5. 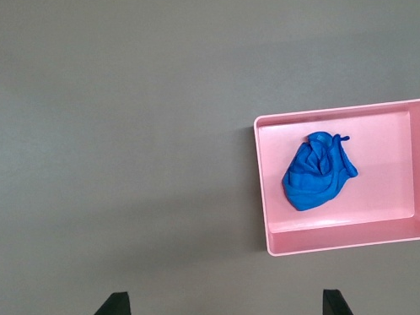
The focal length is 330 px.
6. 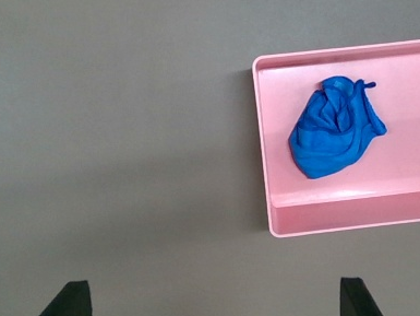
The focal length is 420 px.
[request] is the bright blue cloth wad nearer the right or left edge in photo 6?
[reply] Right
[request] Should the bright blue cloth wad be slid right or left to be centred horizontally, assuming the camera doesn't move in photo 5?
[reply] Left
